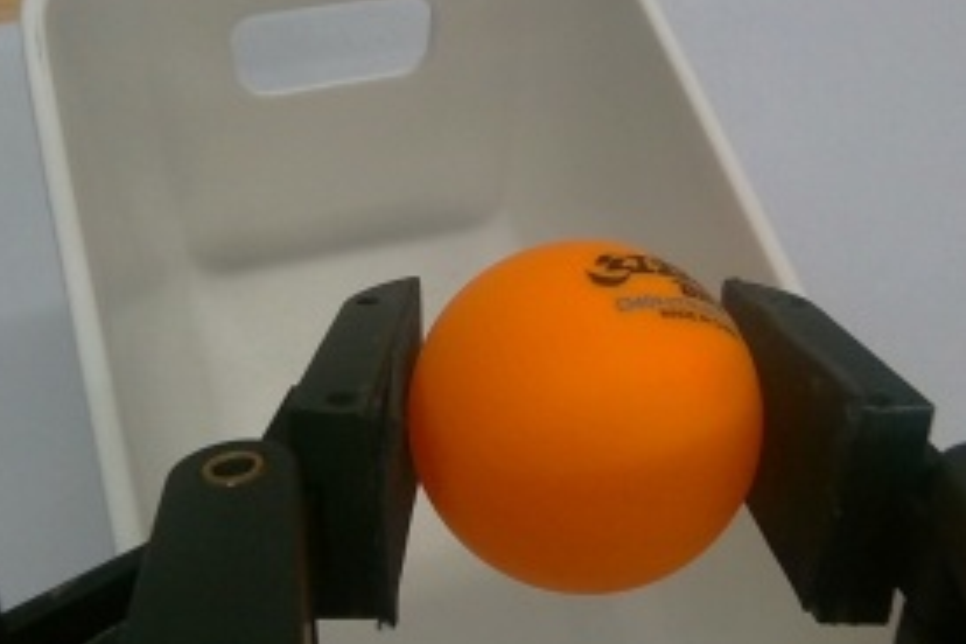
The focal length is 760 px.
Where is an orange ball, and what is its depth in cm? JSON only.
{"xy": [582, 418], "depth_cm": 8.0}
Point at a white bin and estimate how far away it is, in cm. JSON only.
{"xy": [365, 96], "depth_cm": 17.4}
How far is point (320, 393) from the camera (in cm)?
7.8
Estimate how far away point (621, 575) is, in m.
0.09
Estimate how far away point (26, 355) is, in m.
0.20
